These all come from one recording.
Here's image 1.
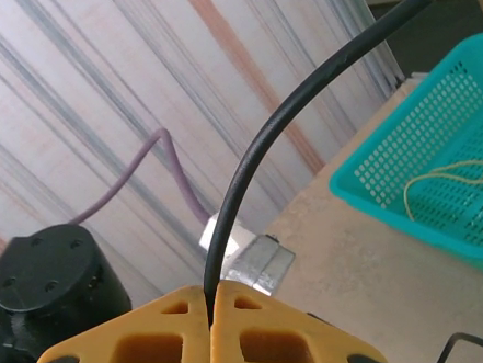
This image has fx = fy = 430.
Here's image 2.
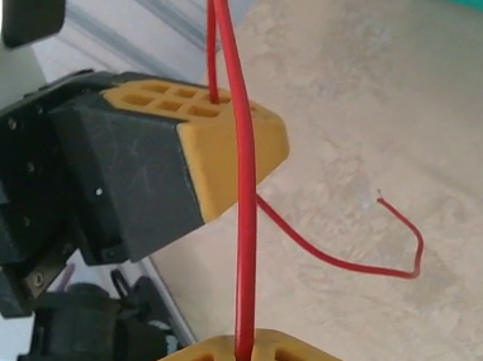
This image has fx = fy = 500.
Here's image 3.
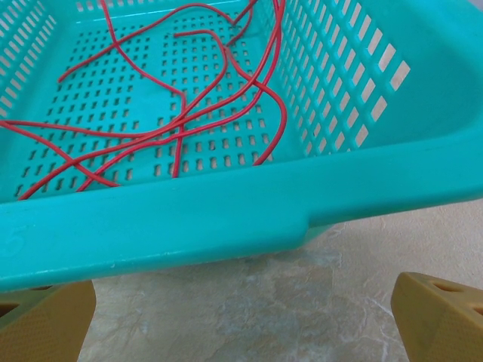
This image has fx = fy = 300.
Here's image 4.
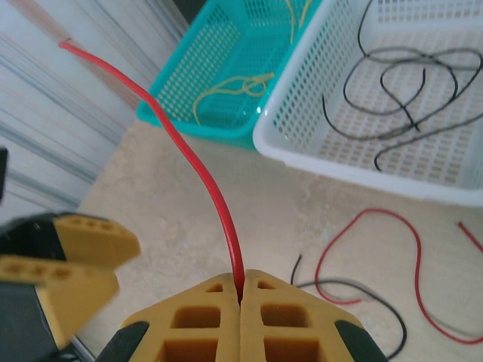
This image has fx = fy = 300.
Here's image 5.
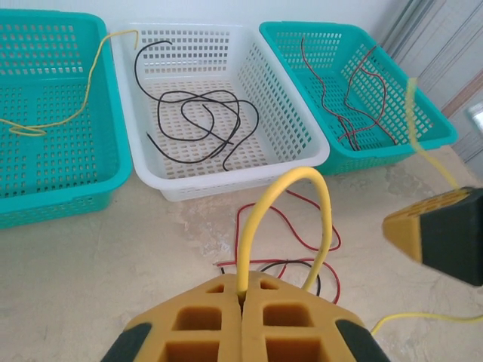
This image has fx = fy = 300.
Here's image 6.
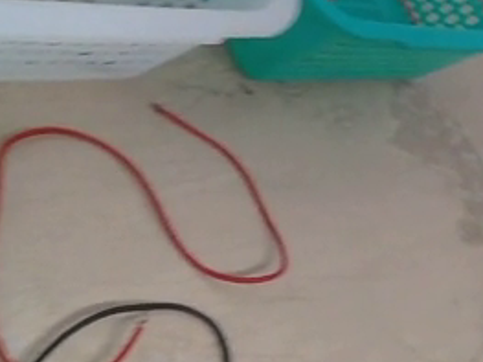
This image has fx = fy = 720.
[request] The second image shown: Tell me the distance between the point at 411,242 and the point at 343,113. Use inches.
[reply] 6.0in
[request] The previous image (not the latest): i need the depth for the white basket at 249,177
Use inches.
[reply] 14.1in
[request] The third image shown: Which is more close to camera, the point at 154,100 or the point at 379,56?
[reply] The point at 379,56
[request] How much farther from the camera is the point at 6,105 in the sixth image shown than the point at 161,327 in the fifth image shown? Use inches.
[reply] 11.8in
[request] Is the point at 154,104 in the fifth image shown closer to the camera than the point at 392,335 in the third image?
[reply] No
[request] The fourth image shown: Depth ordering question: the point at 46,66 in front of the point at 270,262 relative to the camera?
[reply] No
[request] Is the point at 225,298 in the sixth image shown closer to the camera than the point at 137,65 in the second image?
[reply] Yes
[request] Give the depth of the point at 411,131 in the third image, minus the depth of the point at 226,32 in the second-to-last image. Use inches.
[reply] -18.5in
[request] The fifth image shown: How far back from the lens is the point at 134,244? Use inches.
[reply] 15.3in
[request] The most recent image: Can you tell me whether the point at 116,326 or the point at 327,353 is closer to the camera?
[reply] The point at 116,326
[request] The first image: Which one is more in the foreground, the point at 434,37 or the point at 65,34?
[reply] The point at 65,34
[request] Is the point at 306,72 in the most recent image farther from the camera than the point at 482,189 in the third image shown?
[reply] Yes
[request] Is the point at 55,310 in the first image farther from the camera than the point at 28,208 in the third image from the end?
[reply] No
